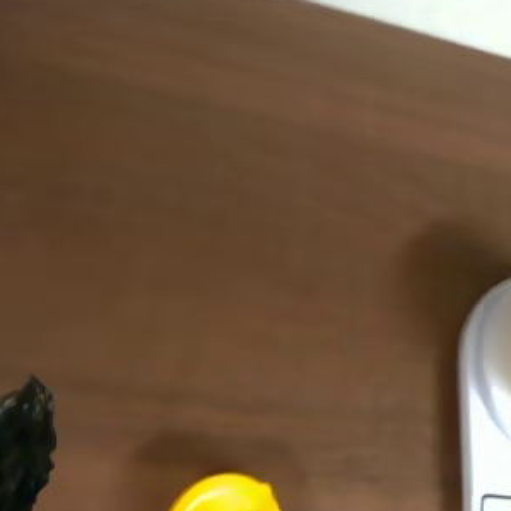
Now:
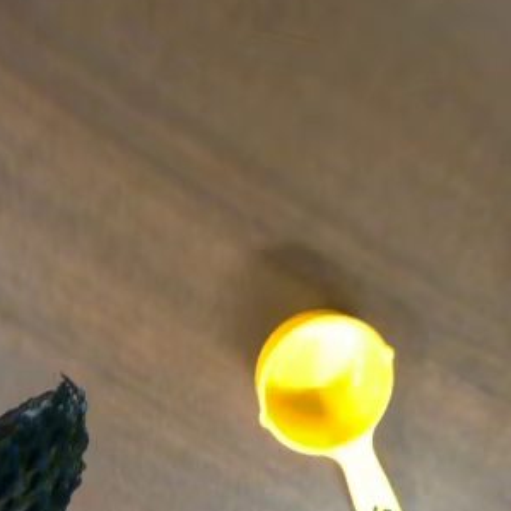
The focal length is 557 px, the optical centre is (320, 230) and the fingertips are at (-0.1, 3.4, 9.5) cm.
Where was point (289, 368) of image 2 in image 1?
out of view
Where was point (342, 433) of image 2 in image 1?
out of view
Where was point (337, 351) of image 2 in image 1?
[228, 506]
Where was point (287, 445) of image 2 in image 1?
out of view
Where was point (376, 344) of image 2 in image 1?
[255, 486]
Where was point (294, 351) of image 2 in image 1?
out of view
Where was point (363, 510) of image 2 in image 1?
out of view
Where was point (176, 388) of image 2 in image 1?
out of view
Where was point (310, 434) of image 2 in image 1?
out of view
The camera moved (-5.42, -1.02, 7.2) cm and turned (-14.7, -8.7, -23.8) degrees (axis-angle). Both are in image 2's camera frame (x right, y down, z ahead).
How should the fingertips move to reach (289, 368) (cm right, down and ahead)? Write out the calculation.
In image 1: out of view, so can't triangulate
Depth ≈ 27.5 cm
Right of the camera = (x - centre x) · depth / focal length = (289 - 320) · 27.5 / 557 = -1.5 cm
Down from the camera = (y - centre y) · depth / focal length = (368 - 230) · 27.5 / 557 = 6.8 cm
Offset = (right, down, depth) - fingertips = (-1.5, 6.8, 27.5) - (-0.1, 3.4, 9.5) = (-1.4, 3.4, 18.0) cm
Is that point where the fingertips would close? no
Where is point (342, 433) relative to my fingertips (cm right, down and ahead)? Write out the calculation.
In image 1: out of view, so can't triangulate
Depth ≈ 26.9 cm
Right of the camera = (x - centre x) · depth / focal length = (342 - 320) · 26.9 / 557 = 1.1 cm
Down from the camera = (y - centre y) · depth / focal length = (433 - 230) · 26.9 / 557 = 9.8 cm
Offset = (right, down, depth) - fingertips = (1.1, 9.8, 26.9) - (-0.1, 3.4, 9.5) = (1.2, 6.4, 17.4) cm
Is that point where the fingertips would close? no
